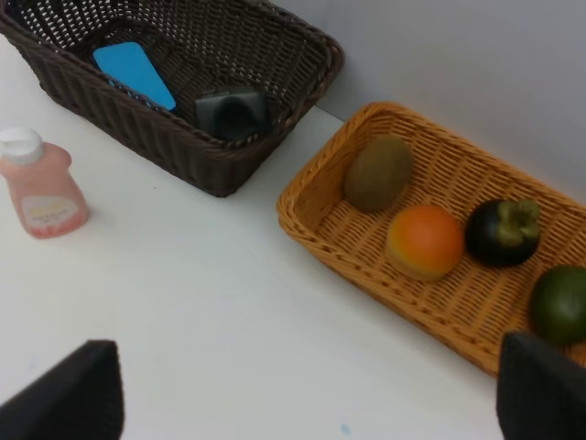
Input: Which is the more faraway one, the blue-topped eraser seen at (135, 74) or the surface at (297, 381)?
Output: the blue-topped eraser seen at (135, 74)
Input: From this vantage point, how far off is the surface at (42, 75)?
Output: 53.1 centimeters
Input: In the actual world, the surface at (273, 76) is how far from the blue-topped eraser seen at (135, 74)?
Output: 14.3 centimeters
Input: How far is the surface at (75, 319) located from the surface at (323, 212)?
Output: 23.3 centimeters
